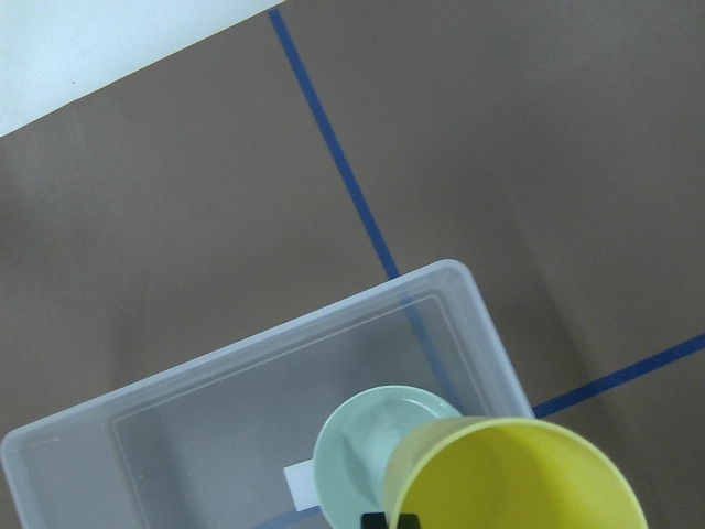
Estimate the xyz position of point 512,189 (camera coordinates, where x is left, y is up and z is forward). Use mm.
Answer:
(-116, 57, 371)

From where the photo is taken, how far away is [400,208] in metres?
0.38

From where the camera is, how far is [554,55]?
0.38 meters

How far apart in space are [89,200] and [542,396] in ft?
1.23

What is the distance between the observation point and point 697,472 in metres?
0.34

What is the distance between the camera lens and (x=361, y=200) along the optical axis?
38.4 cm

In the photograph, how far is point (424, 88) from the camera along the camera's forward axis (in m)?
0.39

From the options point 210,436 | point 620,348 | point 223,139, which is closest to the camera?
point 620,348

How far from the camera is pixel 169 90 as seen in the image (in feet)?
1.35

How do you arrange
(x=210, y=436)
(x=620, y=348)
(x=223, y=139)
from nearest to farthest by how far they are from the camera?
(x=620, y=348), (x=210, y=436), (x=223, y=139)

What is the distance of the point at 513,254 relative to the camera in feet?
1.20

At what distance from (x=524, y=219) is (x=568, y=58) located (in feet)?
0.41

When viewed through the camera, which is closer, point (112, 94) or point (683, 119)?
point (683, 119)

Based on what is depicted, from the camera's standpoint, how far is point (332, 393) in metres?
0.37

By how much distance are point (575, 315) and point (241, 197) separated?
0.848ft

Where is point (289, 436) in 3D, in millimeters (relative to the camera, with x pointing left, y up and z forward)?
(46, -122, 370)

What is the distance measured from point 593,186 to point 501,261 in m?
0.08

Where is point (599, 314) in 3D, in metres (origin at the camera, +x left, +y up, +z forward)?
(-0.171, -0.033, 0.355)

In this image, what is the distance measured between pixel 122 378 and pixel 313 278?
0.17 meters

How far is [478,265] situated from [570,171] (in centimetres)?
9.4

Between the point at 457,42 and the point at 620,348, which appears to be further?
the point at 457,42

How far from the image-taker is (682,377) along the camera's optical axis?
34.4 centimetres

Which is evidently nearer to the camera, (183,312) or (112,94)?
(183,312)
